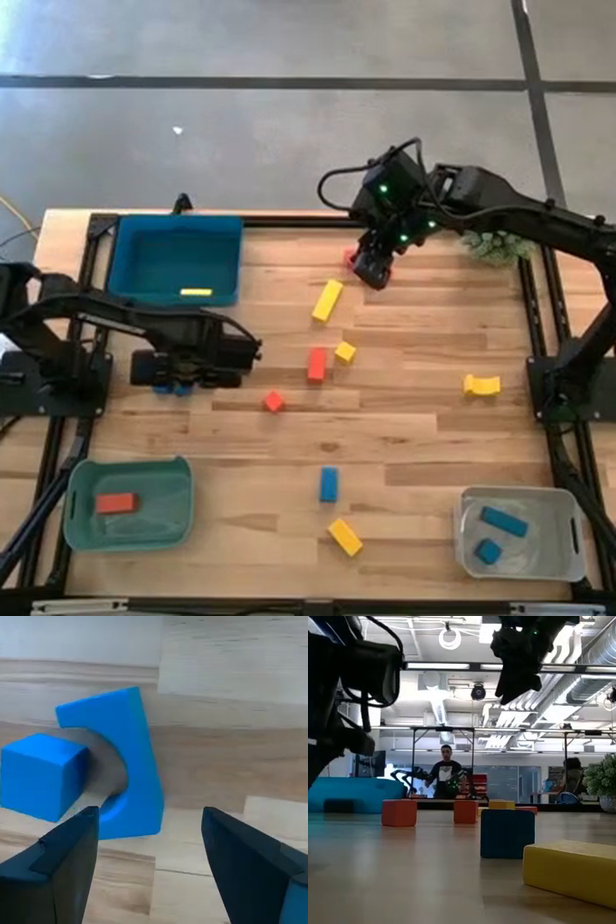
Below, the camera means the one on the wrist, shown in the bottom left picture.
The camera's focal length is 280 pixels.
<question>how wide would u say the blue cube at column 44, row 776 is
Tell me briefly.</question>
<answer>Roughly 43 millimeters.</answer>
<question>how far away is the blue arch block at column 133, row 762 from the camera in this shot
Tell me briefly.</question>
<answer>Estimated at 111 millimeters.</answer>
